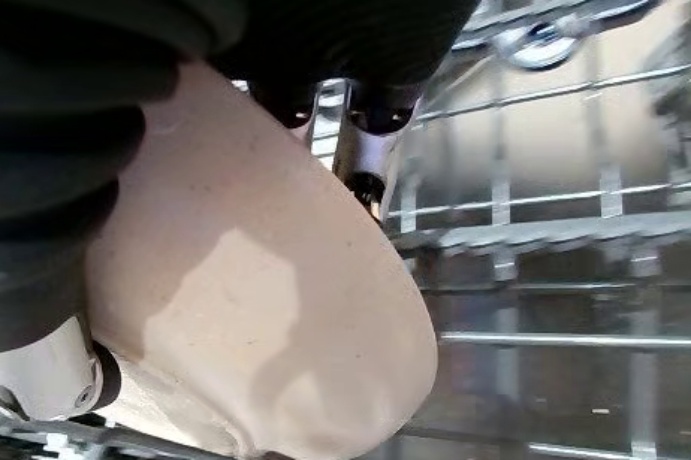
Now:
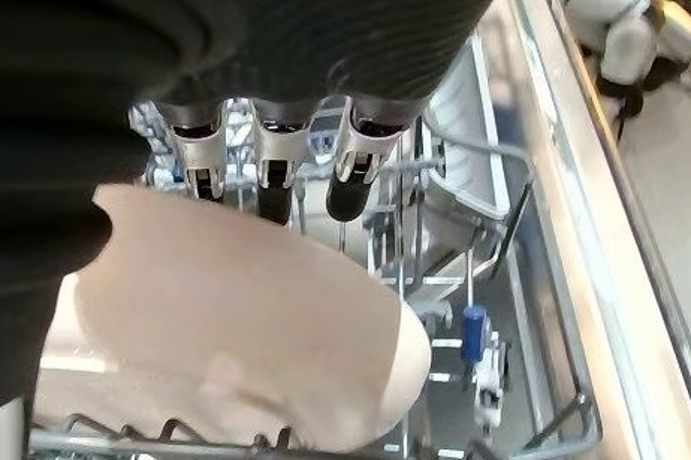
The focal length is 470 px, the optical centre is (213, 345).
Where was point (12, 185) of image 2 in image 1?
on the gripper
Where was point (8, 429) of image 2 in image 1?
on the gripper
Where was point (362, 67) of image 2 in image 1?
on the gripper
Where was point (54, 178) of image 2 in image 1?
on the gripper
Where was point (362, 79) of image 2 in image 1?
on the gripper
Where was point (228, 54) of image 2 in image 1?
on the gripper
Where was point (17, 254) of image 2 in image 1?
on the gripper
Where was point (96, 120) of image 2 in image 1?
on the gripper
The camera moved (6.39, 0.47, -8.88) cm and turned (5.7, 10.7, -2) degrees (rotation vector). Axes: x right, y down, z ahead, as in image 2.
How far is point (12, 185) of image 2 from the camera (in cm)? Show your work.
Same point in image 1: it moves with the camera, so can't triangulate
Depth by eye ≈ 5.5 cm
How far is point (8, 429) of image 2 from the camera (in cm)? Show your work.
Same point in image 1: it moves with the camera, so can't triangulate
Depth by eye ≈ 8.5 cm
